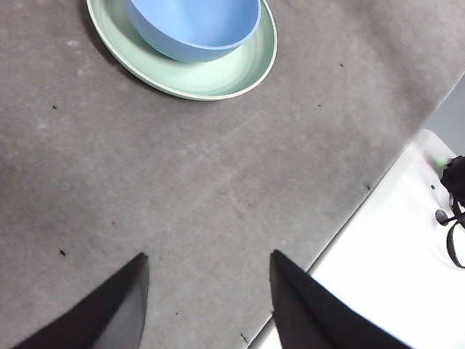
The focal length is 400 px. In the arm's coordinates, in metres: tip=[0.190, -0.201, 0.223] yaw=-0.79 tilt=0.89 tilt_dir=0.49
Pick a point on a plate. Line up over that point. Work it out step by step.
Plate: pixel (221, 75)
Where the gripper would land: (120, 330)
Offset right in the image ≈ 0.078 m
Offset up in the image ≈ 0.248 m
Image right, in the arm's axes = (cos(yaw), sin(yaw)) = (cos(-0.79), sin(-0.79)) = (0.704, -0.710)
Image up, in the arm's axes = (-sin(yaw), cos(yaw)) = (0.710, 0.704)
Move = offset right × image right + offset up × image up = 0.078 × (0.704, -0.710) + 0.248 × (0.710, 0.704) = (0.231, 0.119) m
New position = tip + move = (0.190, -0.201) + (0.231, 0.119) = (0.421, -0.082) m
Length of the move = √(0.231² + 0.119²) = 0.260 m
Lined up before the move (within 0.02 m)? 0.260 ≥ 0.02, so no
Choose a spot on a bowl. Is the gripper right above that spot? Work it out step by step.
Bowl: pixel (186, 5)
Where the gripper would land: (120, 330)
Offset right in the image ≈ 0.035 m
Offset up in the image ≈ 0.324 m
Image right, in the arm's axes = (cos(yaw), sin(yaw)) = (cos(-0.79), sin(-0.79)) = (0.704, -0.710)
Image up, in the arm's axes = (-sin(yaw), cos(yaw)) = (0.710, 0.704)
Move = offset right × image right + offset up × image up = 0.035 × (0.704, -0.710) + 0.324 × (0.710, 0.704) = (0.255, 0.203) m
New position = tip + move = (0.190, -0.201) + (0.255, 0.203) = (0.445, 0.002) m
Length of the move = √(0.255² + 0.203²) = 0.326 m
Lined up (within 0.02 m)? 0.326 ≥ 0.02, so no
